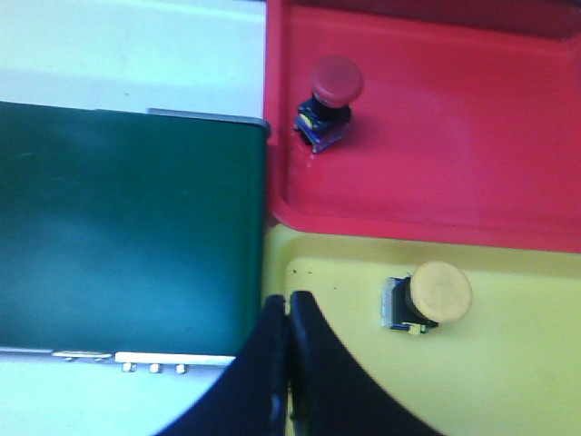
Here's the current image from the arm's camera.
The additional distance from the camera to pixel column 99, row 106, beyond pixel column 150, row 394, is 7 centimeters.
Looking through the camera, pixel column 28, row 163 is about 27 centimeters away.
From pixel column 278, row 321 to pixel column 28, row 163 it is 24 centimeters.
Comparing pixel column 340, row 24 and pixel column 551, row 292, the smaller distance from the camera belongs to pixel column 551, row 292.
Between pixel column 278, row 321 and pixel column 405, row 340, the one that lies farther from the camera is pixel column 405, row 340.
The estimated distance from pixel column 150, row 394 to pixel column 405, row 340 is 18 centimeters.
